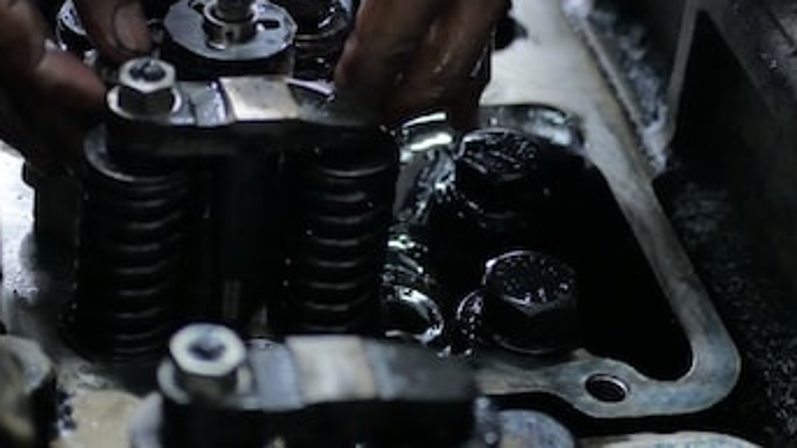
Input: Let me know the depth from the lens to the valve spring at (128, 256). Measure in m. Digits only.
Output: 0.784
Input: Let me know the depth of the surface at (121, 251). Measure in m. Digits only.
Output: 0.783
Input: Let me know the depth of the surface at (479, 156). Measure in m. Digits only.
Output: 0.908
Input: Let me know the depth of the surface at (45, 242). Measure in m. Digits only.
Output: 0.854
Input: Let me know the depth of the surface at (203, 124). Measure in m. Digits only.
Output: 0.774
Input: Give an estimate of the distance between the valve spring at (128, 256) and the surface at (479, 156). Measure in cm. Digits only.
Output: 16.4
